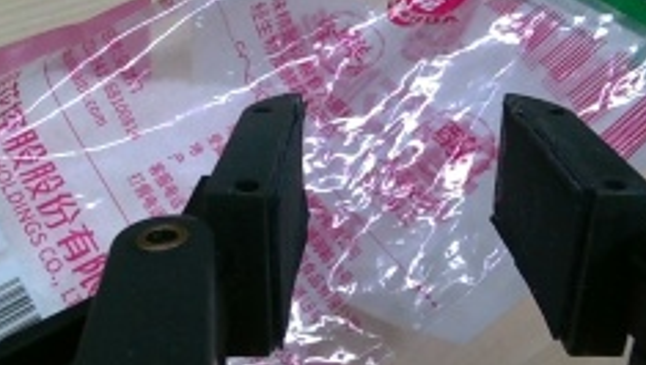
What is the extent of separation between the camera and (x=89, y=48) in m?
0.149

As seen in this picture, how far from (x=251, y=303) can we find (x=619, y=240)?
4.9 cm

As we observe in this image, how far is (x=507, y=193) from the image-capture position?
0.103m

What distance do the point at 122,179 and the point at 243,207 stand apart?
7.4 centimetres

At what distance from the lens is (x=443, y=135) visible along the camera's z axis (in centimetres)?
14.7

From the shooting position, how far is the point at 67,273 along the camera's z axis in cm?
13.2

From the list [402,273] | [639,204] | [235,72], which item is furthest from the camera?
[235,72]

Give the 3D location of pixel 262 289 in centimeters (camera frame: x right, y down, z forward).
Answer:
(-0.8, 1.4, 8.1)

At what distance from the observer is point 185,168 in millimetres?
146

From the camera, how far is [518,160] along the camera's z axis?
9.8 cm

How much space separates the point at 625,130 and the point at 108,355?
121 mm

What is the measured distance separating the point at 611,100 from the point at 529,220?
0.204 ft

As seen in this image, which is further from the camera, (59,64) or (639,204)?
(59,64)

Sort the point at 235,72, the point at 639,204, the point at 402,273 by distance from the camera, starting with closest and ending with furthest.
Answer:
1. the point at 639,204
2. the point at 402,273
3. the point at 235,72

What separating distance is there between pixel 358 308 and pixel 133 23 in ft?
0.293

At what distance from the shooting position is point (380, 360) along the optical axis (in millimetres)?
127

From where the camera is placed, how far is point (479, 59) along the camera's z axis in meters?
0.154

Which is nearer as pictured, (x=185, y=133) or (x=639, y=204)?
(x=639, y=204)

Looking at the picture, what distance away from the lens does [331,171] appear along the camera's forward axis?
14.9 cm

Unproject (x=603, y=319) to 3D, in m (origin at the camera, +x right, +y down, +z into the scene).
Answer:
(0.038, 0.019, 0.080)

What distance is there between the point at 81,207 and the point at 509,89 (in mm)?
106

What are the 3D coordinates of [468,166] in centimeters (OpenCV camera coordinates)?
(3.5, -0.4, 14.3)

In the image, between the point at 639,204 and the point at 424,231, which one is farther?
the point at 424,231
